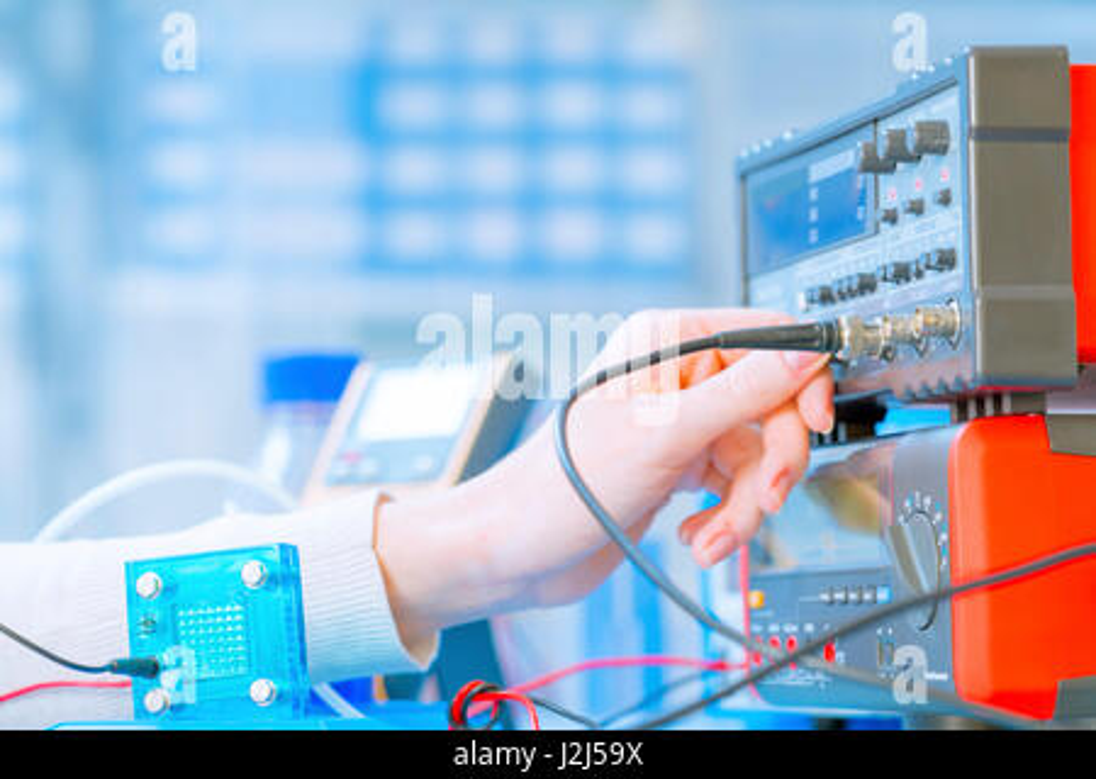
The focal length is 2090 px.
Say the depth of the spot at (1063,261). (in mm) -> Approximately 681 mm.
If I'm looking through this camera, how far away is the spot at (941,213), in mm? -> I'd estimate 697 mm.
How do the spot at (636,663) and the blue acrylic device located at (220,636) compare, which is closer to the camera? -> The blue acrylic device located at (220,636) is in front.
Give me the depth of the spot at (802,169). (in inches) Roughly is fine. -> Estimated at 31 in.
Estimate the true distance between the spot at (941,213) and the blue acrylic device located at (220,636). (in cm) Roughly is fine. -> Looks like 28 cm.
